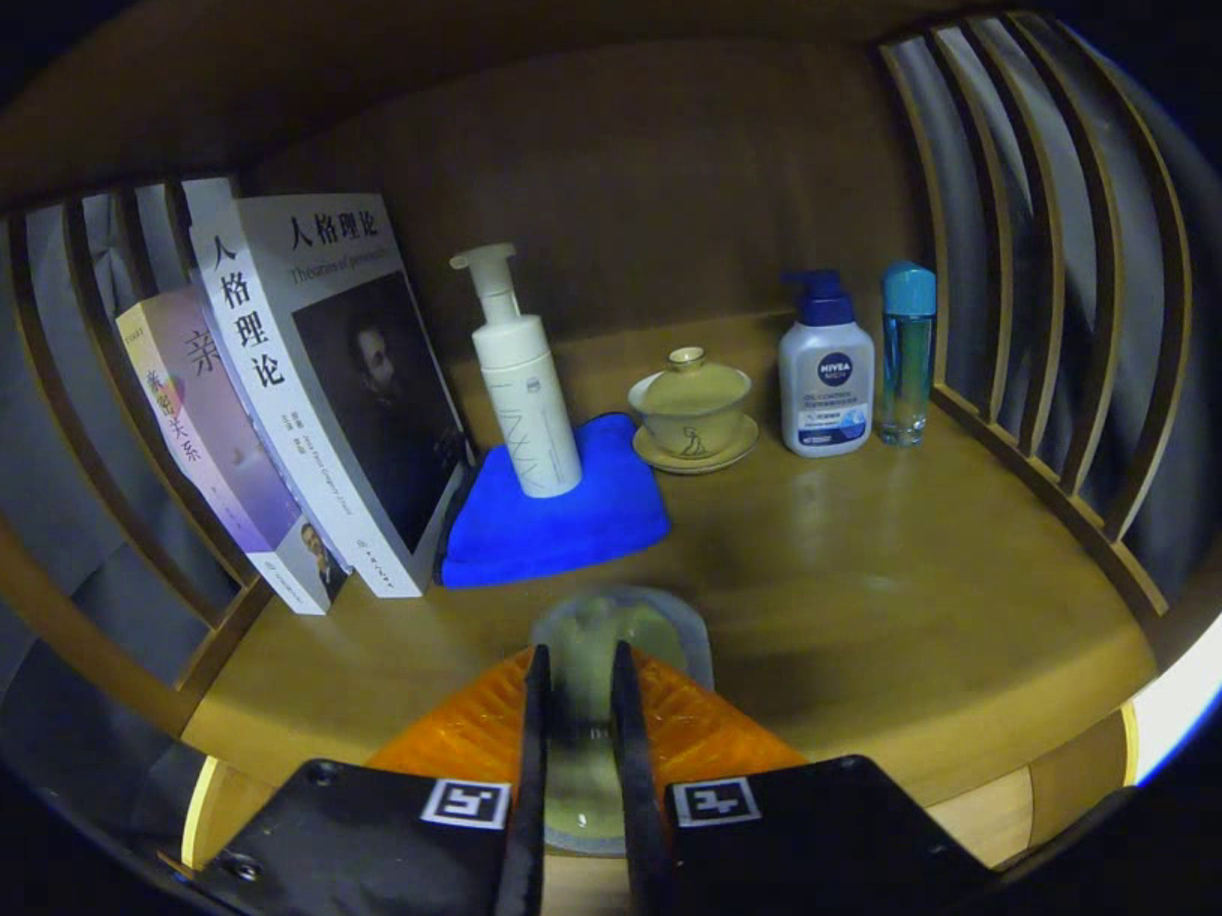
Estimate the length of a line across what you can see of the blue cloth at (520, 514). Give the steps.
True size ≈ 13.1 cm
Opposite edges: (446, 538), (652, 473)
Size in the image = √((652 − 446)² + (538 − 473)²) = 216 px
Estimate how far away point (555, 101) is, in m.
0.257
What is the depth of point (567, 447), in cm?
30.3
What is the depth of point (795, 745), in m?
0.146
